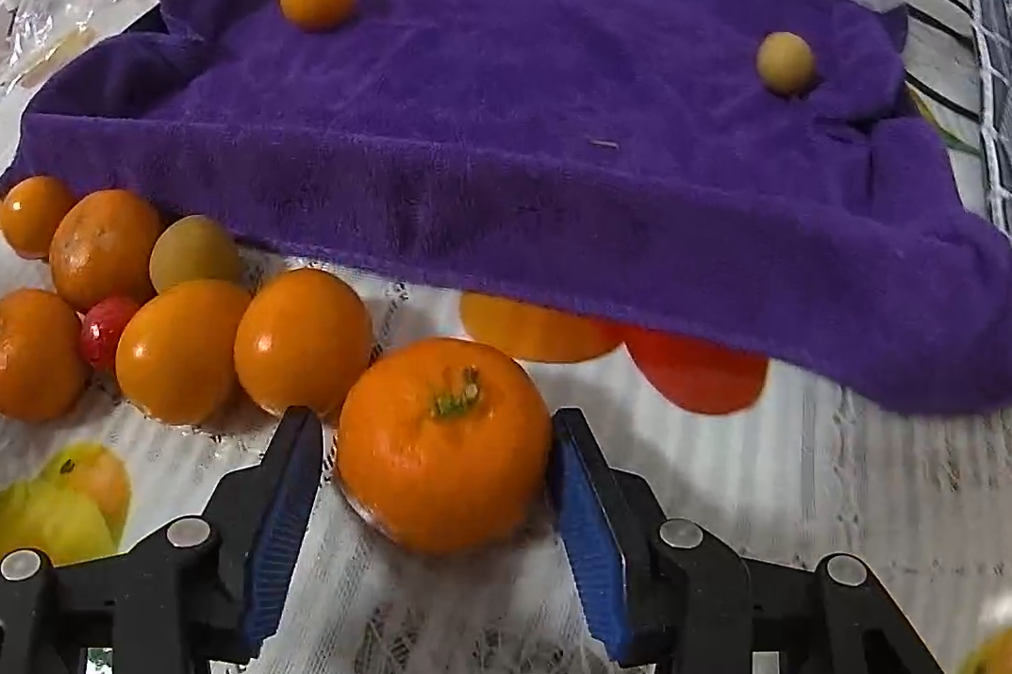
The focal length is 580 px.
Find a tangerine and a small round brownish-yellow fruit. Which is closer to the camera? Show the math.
Tangerine: at (443, 438), depth ≈ 9.8 cm
Small round brownish-yellow fruit: at (317, 0), depth ≈ 24.3 cm
Depths: 9.8 < 24.3
Closer to the camera: tangerine
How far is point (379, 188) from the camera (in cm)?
14.5
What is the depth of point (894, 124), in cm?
13.8
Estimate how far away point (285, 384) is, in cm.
12.3
